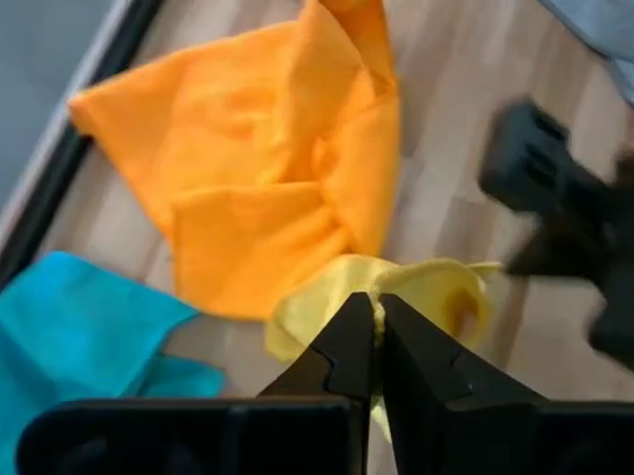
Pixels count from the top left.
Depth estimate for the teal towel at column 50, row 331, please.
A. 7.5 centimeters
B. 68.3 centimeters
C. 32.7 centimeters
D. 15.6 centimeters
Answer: C.
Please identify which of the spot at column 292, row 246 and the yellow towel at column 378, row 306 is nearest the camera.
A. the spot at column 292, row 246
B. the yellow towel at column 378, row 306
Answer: B.
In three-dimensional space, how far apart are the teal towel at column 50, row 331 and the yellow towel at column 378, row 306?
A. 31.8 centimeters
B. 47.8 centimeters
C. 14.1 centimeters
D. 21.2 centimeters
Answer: A.
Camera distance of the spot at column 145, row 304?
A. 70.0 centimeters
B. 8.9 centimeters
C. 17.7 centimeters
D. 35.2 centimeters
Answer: D.
